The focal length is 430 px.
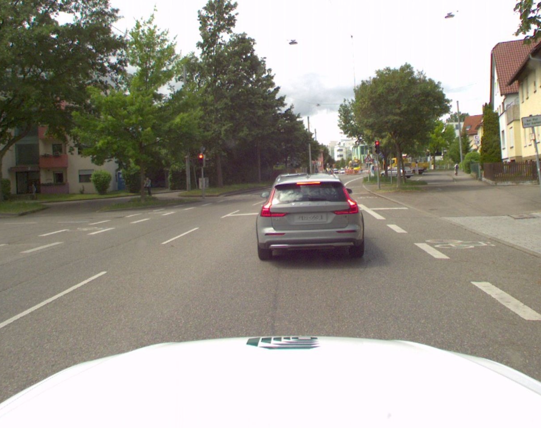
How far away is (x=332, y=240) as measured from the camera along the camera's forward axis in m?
6.93

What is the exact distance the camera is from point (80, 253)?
10147 mm

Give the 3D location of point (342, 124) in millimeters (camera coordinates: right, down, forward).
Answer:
(7296, -8925, 43021)

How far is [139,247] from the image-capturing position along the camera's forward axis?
10294mm

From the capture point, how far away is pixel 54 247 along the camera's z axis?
11.4 metres

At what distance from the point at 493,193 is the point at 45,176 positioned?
128 ft

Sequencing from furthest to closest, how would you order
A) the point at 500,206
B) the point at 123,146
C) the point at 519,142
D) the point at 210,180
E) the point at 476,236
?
1. the point at 210,180
2. the point at 519,142
3. the point at 123,146
4. the point at 500,206
5. the point at 476,236

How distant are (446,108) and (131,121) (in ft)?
57.3

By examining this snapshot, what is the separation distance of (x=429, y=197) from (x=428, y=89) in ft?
22.1

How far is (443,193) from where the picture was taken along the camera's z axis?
875 inches

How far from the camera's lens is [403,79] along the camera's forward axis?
23.4m

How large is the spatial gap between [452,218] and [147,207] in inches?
696

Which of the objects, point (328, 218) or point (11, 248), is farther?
point (11, 248)

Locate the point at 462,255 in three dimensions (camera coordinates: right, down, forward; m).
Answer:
(3.36, 0.70, 7.63)

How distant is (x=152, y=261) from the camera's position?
826 cm

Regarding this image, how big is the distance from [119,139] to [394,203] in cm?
1555

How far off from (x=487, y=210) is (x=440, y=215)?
2.16 m

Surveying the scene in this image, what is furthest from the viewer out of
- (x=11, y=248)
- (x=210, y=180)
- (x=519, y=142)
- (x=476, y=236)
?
(x=210, y=180)

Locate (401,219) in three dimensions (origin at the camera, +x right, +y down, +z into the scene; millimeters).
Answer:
(3972, 119, 13086)

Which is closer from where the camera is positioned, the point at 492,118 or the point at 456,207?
the point at 456,207

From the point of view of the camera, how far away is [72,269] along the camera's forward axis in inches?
320

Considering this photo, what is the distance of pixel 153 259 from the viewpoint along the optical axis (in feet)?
28.0

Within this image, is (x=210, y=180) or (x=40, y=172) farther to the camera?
(x=210, y=180)
